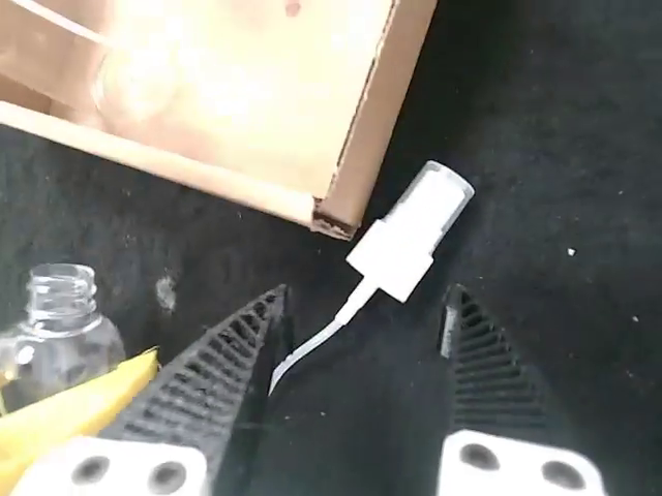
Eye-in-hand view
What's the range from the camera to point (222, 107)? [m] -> Depth: 0.198 metres.
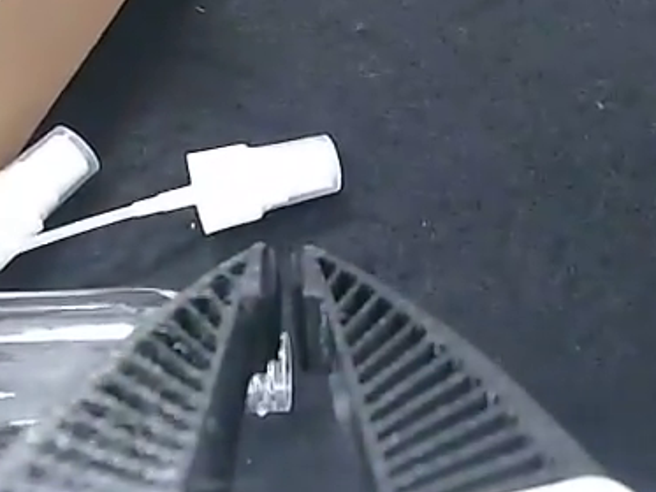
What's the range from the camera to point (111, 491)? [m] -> Depth: 0.089 metres.
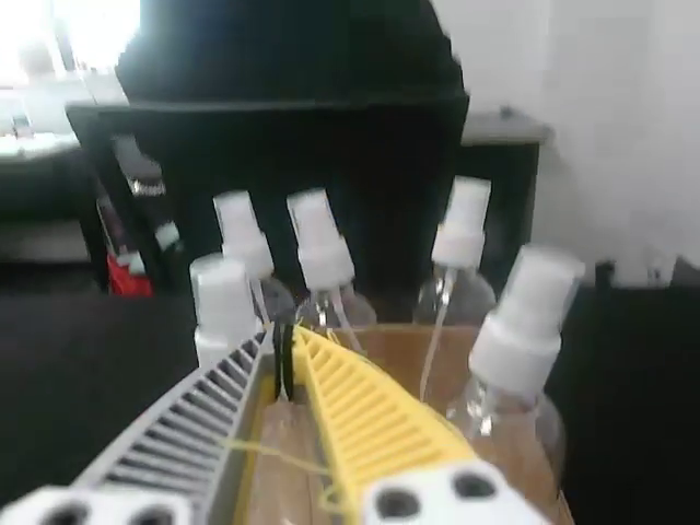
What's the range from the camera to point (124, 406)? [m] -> Depth: 0.406 metres.
